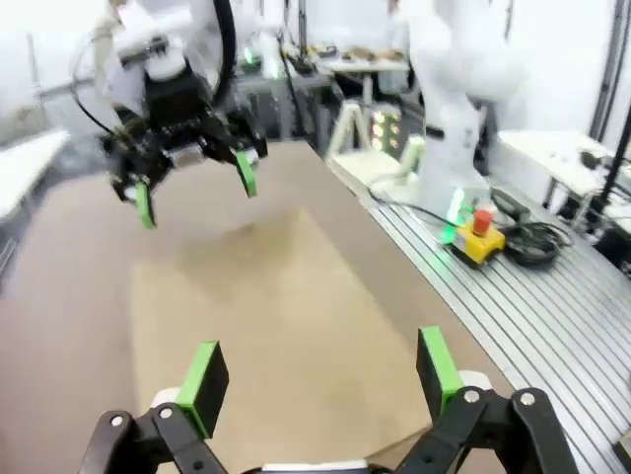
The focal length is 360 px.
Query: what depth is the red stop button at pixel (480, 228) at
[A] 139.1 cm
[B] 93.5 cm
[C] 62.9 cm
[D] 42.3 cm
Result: [C]
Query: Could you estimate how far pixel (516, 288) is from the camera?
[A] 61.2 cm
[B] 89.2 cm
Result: [A]
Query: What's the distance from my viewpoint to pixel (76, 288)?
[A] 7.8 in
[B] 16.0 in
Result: [B]
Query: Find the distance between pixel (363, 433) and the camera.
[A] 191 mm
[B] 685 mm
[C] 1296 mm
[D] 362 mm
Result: [A]
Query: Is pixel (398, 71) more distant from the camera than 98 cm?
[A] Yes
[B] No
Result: [A]
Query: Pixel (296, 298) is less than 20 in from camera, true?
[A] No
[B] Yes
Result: [B]
